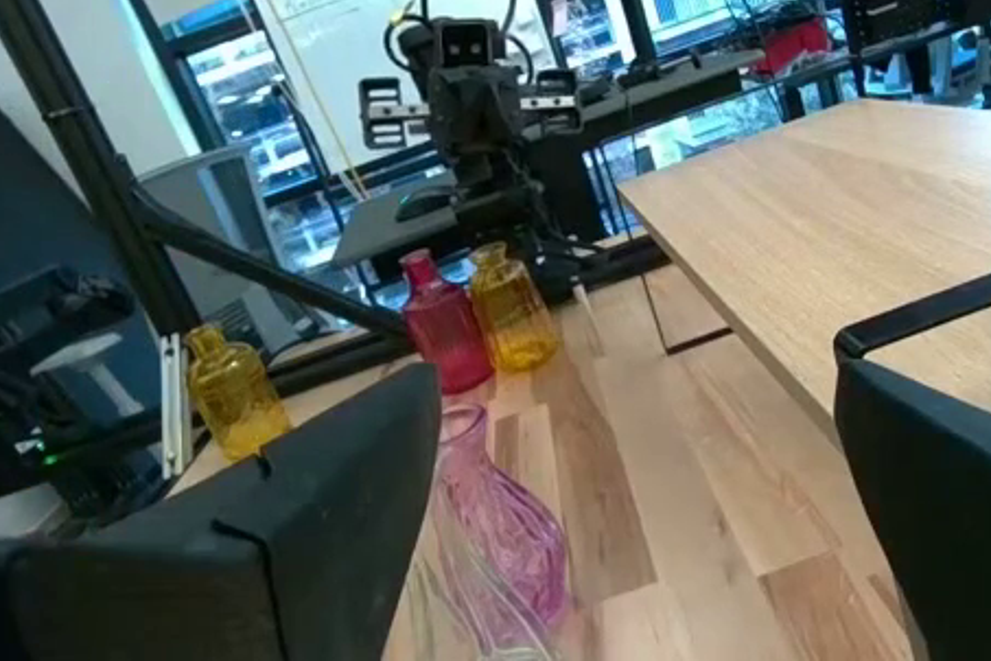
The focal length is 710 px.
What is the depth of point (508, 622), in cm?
35.4
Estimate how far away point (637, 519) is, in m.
0.398
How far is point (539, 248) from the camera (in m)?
0.773
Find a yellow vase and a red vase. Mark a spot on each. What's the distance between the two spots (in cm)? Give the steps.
Yellow vase: pixel (513, 314), depth ≈ 63.4 cm
Red vase: pixel (445, 331), depth ≈ 64.4 cm
Difference in the image plane ≈ 6.4 cm
Depth difference = 64.4 - 63.4 = 1.0 cm
Straight-line distance = √(difference in the image plane² + depth difference²) = √(6.4² + 1.0²) = 6.5 cm
